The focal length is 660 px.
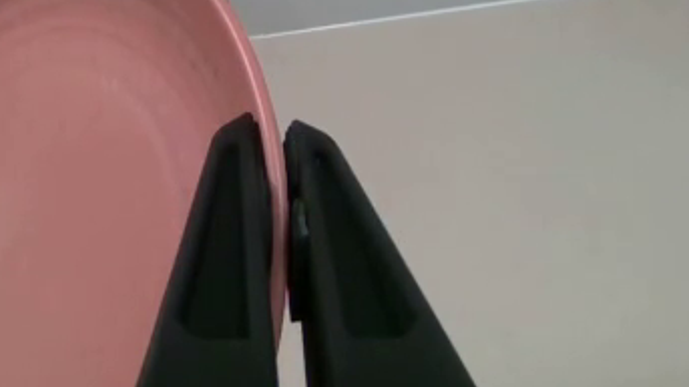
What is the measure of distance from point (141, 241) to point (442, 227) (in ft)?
1.19

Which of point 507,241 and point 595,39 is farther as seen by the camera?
point 595,39

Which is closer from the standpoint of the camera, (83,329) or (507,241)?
(83,329)

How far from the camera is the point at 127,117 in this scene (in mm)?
145

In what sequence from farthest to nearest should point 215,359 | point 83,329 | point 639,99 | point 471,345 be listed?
1. point 639,99
2. point 471,345
3. point 83,329
4. point 215,359

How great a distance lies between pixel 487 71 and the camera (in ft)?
2.04

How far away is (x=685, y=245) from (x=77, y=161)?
385 mm

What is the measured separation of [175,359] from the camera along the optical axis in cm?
7.3

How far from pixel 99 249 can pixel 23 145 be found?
0.04 m

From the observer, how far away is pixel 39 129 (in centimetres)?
15.5

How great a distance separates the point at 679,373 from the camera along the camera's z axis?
0.37 metres

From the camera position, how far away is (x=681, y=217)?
0.45m

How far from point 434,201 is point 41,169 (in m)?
0.38

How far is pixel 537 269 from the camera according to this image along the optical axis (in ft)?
1.44

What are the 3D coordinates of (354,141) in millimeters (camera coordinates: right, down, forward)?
(5, -46, 589)

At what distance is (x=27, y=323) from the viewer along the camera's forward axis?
152mm

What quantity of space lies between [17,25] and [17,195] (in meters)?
0.04

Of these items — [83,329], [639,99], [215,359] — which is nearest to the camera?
[215,359]

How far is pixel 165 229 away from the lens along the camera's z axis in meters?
0.14

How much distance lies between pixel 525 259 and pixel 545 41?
0.27 m

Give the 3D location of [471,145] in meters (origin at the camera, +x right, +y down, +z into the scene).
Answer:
(0.097, -0.039, 0.549)

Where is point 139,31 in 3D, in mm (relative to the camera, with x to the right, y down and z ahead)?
(-47, -37, 142)

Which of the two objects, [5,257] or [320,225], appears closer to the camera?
[320,225]
